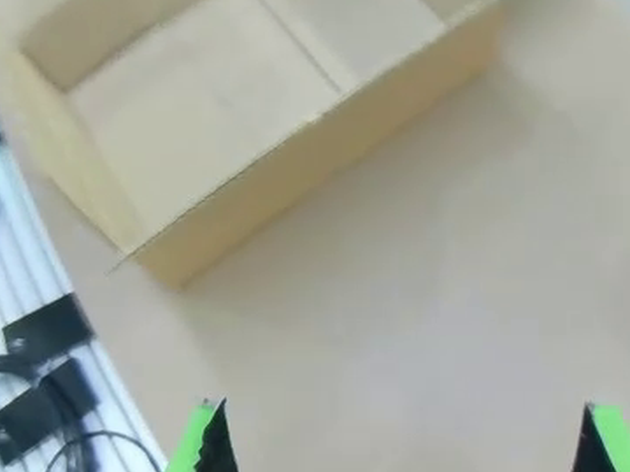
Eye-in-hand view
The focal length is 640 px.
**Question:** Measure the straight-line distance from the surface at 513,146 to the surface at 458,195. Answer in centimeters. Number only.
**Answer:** 6.8

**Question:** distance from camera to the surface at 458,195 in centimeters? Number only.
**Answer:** 52.5

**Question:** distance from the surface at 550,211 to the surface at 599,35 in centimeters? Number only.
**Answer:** 19.4

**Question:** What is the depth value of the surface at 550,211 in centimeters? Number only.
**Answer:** 50.8

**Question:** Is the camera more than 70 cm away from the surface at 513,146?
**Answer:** No.

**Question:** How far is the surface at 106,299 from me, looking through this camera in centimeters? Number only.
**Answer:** 54.7

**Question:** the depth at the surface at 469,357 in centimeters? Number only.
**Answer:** 48.3

